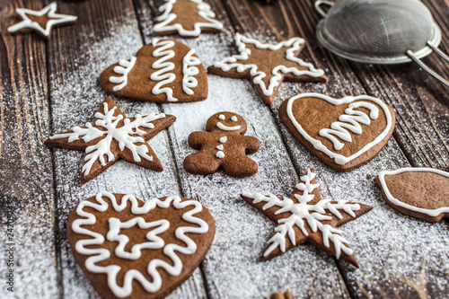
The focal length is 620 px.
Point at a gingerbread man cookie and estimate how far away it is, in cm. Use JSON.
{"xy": [223, 147], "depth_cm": 36.4}
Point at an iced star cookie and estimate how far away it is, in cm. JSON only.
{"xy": [114, 139], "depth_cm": 36.5}
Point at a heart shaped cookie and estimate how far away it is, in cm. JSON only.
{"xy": [339, 127], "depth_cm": 37.7}
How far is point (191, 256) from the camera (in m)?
0.32
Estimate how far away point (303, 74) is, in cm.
41.9
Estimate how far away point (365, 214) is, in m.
0.34
